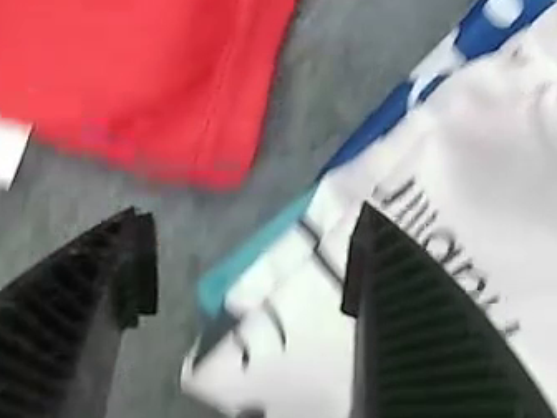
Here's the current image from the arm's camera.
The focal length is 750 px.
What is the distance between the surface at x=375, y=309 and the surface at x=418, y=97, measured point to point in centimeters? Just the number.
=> 14.7
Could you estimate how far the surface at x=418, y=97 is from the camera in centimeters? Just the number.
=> 24.7
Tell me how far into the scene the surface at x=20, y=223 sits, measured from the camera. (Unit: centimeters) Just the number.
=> 24.5
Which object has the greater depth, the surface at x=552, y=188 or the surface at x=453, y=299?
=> surface at x=552, y=188
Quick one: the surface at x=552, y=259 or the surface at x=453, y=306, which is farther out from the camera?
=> surface at x=552, y=259
